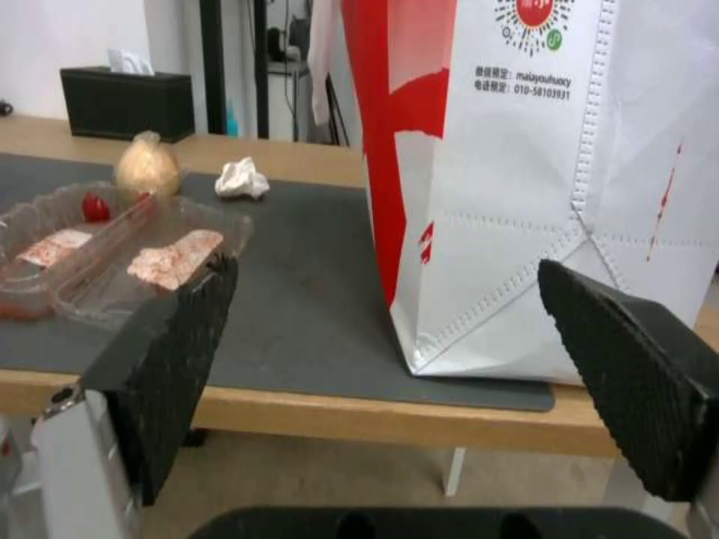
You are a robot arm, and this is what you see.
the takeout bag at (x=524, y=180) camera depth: 8.8 in.
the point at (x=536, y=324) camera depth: 9.7 in.
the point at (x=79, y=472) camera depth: 2.4 in.
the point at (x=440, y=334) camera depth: 10.0 in.
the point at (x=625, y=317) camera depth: 3.4 in.
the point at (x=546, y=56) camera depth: 8.1 in.
